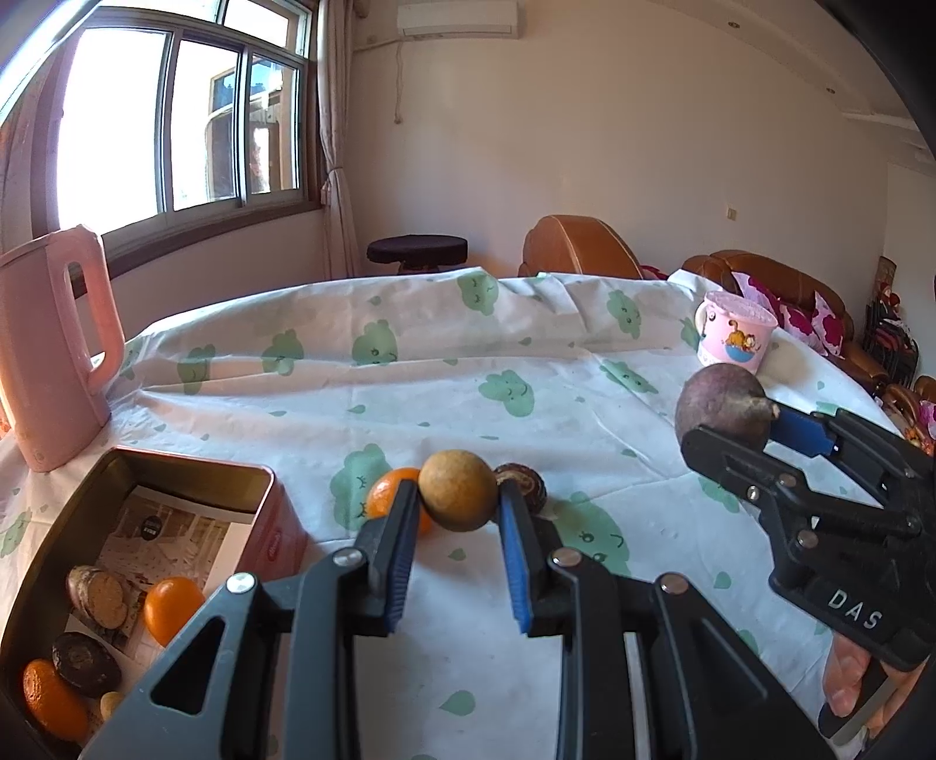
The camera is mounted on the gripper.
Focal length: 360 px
**Question:** Suppose this photo were printed on window glass so it reads correctly from indoors. Seen from indoors, is the small tan round fruit at pixel <456, 481> to the left or right of the dark wrinkled fruit at pixel <723, 397>?
**Answer:** left

**Question:** When swapping the small tan round fruit at pixel <456, 481> and the dark wrinkled fruit at pixel <723, 397>, which object travels toward the right of the frame: the small tan round fruit at pixel <456, 481> or the dark wrinkled fruit at pixel <723, 397>?
**Answer:** the small tan round fruit

